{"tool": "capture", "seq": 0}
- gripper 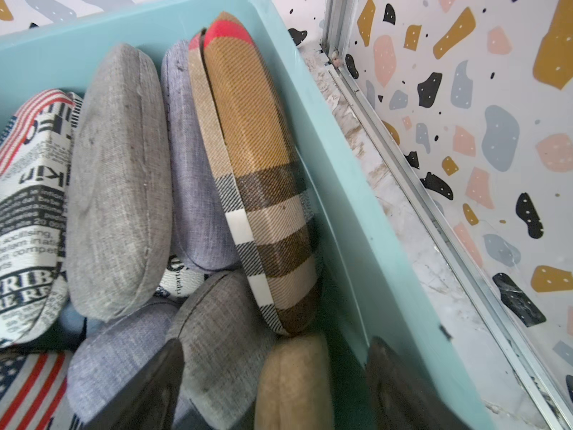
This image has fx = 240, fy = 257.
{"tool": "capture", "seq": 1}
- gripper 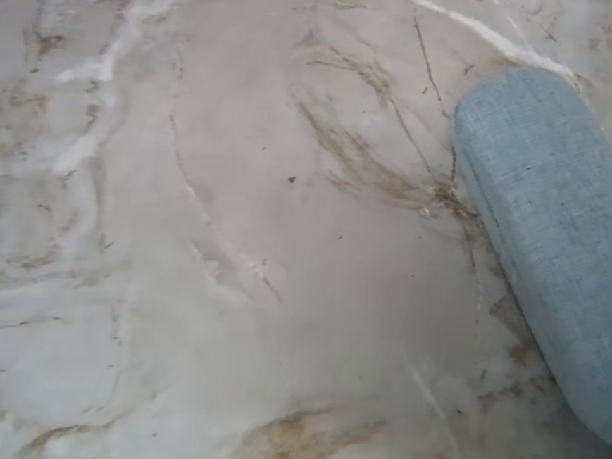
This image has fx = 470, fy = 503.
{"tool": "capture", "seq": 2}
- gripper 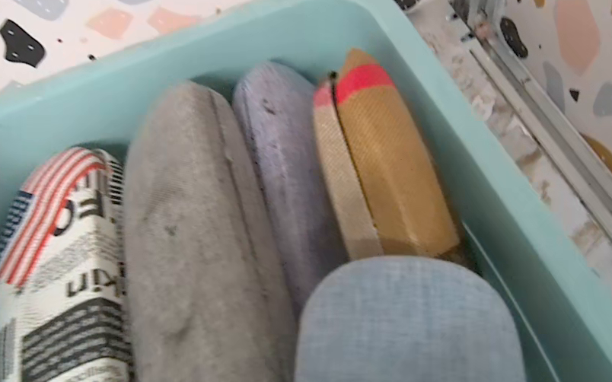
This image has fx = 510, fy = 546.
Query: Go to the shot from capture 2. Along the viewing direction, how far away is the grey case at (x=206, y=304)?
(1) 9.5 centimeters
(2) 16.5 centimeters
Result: 2
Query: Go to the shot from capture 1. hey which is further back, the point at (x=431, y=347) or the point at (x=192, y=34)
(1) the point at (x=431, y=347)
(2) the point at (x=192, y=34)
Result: 2
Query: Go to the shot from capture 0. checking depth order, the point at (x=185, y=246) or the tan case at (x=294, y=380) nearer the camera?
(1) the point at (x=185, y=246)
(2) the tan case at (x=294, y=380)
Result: 2
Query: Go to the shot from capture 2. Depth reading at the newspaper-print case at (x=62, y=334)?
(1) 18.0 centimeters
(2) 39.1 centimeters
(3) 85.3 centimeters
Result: 1
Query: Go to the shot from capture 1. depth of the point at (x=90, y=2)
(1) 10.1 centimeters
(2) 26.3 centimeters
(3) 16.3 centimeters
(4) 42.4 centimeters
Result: 2
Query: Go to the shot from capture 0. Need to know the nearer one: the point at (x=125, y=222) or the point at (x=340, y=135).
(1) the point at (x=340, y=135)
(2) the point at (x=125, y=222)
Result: 2
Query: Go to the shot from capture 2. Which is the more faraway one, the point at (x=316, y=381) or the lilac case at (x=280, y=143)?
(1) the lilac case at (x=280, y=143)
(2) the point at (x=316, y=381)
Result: 1
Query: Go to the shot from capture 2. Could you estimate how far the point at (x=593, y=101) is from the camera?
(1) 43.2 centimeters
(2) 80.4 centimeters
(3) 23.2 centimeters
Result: 1
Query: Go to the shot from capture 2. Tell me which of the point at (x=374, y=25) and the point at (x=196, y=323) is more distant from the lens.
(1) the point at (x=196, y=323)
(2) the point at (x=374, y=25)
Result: 2
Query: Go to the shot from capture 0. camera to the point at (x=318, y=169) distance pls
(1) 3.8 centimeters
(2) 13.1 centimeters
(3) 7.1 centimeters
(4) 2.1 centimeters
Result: 2
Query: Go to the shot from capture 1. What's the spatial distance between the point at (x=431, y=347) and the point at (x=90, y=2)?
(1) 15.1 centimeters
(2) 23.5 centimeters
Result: 2
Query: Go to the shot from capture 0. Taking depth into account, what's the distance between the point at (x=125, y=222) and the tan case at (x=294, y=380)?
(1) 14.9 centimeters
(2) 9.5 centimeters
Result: 2
